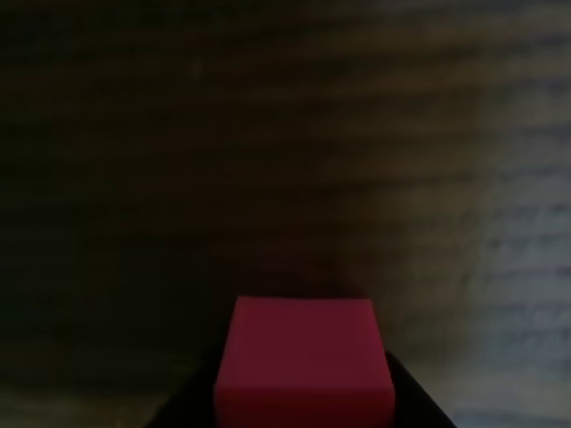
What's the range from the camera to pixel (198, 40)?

83 mm.

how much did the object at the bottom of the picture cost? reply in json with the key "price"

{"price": "can't tell from the photo"}

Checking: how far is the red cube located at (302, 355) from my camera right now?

80 mm.

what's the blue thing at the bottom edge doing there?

the thing at the bottom edge is actually red, not blue.

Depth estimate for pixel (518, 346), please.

102 mm.

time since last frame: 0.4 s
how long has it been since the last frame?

0.4 s

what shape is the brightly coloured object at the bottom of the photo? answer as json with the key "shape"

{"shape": "cube"}

